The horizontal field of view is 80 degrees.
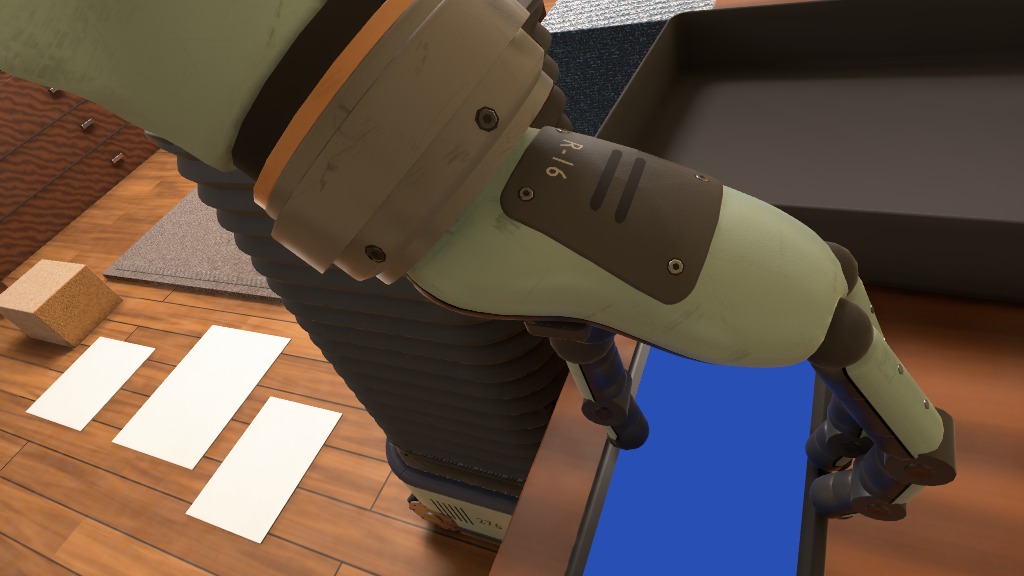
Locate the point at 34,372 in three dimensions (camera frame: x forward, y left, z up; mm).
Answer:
(2011, 1575, -279)

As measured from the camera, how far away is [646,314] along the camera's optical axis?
0.116 m

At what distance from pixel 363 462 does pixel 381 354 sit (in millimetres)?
663

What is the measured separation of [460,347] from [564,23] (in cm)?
65.0

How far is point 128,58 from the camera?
93 mm

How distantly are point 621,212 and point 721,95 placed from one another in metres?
0.393

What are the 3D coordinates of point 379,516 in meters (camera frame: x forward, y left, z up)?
(1.272, 0.277, -0.477)

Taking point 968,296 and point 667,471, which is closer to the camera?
point 667,471

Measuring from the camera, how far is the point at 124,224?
2603 millimetres

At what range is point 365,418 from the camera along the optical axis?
1469mm

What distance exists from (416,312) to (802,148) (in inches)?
17.20

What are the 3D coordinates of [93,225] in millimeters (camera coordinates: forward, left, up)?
(2686, 1844, 275)

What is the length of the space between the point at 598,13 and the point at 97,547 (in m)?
1.601

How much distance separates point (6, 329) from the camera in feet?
7.422

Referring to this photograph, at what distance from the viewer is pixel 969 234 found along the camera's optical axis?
26.1 cm

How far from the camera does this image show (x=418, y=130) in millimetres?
93

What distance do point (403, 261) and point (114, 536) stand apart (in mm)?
1715

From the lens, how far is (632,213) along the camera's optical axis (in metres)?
0.114

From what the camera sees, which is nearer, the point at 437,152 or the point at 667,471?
the point at 437,152

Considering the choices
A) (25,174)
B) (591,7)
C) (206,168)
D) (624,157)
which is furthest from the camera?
(25,174)

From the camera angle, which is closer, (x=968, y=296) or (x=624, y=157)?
(x=624, y=157)

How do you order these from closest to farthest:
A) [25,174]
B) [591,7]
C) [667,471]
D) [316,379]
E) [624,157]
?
[624,157]
[667,471]
[591,7]
[316,379]
[25,174]

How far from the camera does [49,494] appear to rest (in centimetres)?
159.4
